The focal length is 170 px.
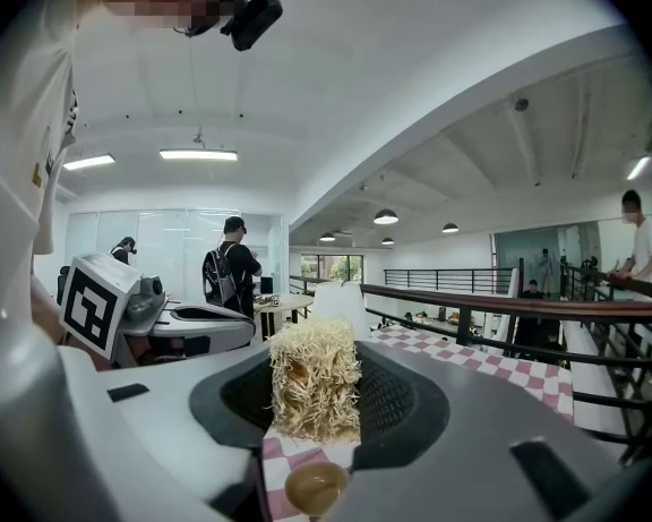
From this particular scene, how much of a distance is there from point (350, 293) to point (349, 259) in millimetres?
6753

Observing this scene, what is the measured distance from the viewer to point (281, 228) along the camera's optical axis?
3742mm

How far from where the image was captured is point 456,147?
2800 millimetres

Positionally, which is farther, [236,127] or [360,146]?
[236,127]

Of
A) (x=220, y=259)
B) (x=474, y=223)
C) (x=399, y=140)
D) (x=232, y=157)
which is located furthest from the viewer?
(x=474, y=223)

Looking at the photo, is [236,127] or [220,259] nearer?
[220,259]

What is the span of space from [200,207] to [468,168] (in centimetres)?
642.8

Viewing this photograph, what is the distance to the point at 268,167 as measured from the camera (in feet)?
11.522

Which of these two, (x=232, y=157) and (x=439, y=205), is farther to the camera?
(x=439, y=205)

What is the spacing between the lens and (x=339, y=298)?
0.511 m

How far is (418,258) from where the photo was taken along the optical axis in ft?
22.490

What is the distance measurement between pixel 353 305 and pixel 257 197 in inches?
144.70

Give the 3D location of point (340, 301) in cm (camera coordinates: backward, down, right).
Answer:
(-50.8, 12.3, 4.3)

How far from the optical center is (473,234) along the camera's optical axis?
485.6 cm

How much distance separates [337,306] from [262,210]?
3.556 m

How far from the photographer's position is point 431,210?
6014mm

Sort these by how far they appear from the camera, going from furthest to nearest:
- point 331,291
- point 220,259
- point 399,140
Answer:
point 220,259 > point 399,140 > point 331,291

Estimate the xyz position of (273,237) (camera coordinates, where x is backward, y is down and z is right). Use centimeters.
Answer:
(-388.4, -55.8, -123.1)

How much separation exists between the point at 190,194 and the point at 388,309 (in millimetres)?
7591

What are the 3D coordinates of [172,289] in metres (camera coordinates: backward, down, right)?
(-2.799, 0.588, -3.161)

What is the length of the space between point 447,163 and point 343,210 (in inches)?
149.60

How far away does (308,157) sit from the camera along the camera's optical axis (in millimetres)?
2842

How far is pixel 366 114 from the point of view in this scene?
54.93 inches
